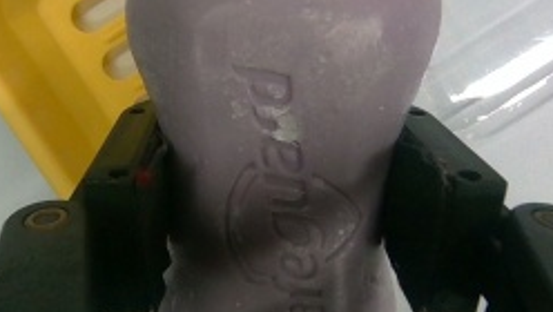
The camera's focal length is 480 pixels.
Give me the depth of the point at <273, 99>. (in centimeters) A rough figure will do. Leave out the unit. 7
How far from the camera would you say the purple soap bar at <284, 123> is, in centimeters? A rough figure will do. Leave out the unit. 7
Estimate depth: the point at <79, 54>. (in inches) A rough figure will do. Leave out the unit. 6
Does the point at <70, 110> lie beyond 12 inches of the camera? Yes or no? No.
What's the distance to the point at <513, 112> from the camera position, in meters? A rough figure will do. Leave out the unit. 0.17
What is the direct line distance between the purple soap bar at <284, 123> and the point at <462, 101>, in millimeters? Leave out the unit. 118
